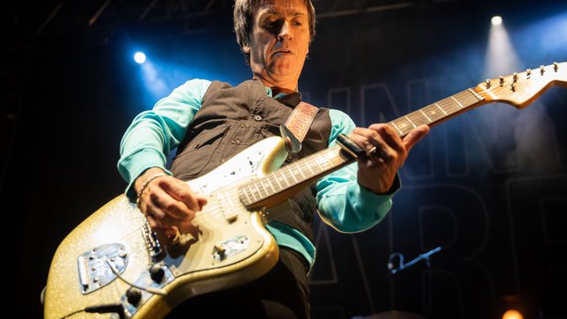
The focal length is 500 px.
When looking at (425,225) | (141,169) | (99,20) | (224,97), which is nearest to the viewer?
(141,169)

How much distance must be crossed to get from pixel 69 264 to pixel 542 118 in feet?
23.7

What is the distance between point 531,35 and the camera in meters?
7.68

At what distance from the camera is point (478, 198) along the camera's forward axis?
7273 millimetres

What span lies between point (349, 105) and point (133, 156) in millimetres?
6201

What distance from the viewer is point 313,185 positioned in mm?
2636

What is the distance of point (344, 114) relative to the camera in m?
2.87

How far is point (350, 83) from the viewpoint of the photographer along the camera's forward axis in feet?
26.9

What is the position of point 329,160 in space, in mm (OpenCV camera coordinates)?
(195, 4, 2137)

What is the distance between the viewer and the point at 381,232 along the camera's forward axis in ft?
24.4

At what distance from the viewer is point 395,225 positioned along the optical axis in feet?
24.3

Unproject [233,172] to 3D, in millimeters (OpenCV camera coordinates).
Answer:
(-216, 57, 2166)

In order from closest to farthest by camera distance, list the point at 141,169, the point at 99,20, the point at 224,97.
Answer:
the point at 141,169 < the point at 224,97 < the point at 99,20

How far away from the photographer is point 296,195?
2352 mm

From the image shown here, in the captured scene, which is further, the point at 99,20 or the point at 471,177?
the point at 99,20

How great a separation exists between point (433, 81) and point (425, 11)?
1122mm

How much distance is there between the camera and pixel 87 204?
830 centimetres

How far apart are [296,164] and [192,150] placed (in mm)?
558

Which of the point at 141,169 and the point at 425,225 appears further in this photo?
the point at 425,225

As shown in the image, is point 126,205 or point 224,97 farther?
point 224,97

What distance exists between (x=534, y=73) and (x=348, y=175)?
3.42 ft

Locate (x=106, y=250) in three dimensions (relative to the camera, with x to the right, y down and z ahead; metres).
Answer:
(-0.72, 0.37, 2.06)

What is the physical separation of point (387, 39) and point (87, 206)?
5623 mm
